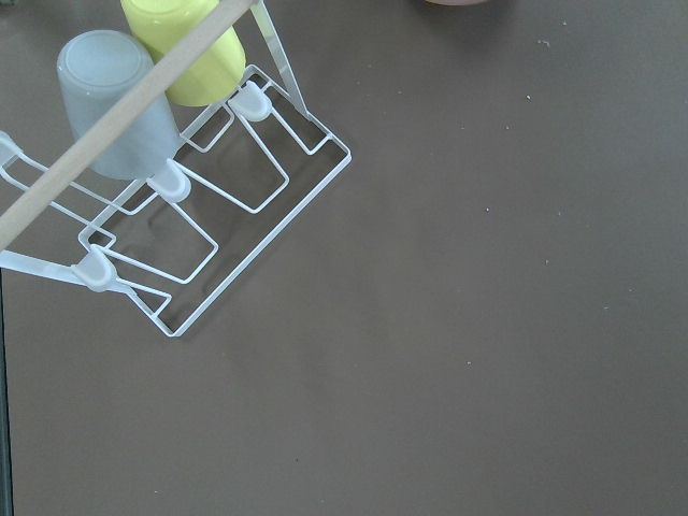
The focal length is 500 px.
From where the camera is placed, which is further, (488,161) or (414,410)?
(488,161)

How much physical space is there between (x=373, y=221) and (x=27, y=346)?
333mm

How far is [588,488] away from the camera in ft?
1.290

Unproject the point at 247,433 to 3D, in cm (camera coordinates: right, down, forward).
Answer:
(-8.2, 14.6, 42.3)

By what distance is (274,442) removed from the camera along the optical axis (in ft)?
1.377

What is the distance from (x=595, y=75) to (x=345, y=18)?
0.234 metres

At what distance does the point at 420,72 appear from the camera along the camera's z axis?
1.511 feet

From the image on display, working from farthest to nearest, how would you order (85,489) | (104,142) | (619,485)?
1. (85,489)
2. (619,485)
3. (104,142)

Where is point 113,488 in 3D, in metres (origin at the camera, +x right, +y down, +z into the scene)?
(-0.197, 0.194, 0.425)

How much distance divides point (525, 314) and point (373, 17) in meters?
0.307

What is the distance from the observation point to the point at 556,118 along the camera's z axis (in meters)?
0.443

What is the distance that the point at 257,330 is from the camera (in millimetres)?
436

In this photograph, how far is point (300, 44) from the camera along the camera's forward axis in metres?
0.475

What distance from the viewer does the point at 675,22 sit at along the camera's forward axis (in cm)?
44.7

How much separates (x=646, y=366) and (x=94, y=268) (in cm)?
41.4

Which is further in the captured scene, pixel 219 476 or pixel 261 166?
pixel 261 166

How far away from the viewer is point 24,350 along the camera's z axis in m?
0.452

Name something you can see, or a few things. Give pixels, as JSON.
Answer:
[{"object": "wire rack", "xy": [204, 226]}]
